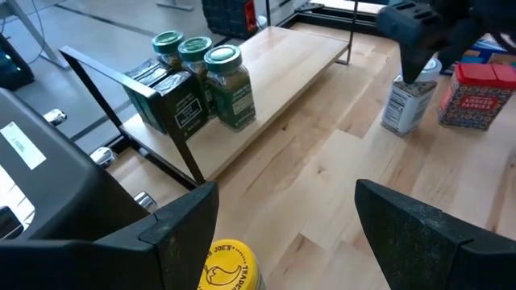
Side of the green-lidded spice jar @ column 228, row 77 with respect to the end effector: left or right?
Left.
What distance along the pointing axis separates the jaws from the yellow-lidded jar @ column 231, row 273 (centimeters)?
About 4.6 centimeters.
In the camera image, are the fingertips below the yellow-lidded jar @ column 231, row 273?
Nope.
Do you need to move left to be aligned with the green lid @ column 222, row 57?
Yep.
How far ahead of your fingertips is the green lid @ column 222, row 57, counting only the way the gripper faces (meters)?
About 0.227 meters.
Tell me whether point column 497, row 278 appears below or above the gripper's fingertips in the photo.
Below.
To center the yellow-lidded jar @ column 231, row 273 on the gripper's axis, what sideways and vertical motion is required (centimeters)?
Left by 3.0 centimeters; down by 9.2 centimeters.
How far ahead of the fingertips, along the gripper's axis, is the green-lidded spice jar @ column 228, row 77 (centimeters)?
About 22.9 centimeters.
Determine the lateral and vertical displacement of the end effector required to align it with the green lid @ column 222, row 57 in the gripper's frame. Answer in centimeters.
Left by 5.4 centimeters; up by 5.0 centimeters.
